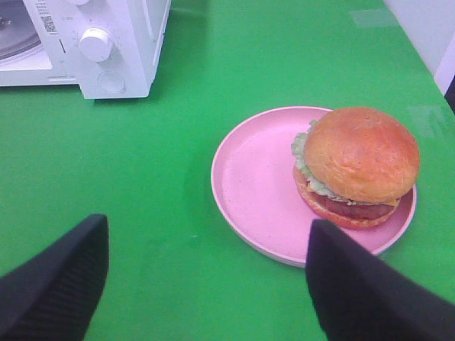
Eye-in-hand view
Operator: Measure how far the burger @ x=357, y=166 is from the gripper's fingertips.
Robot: 25.0 cm.
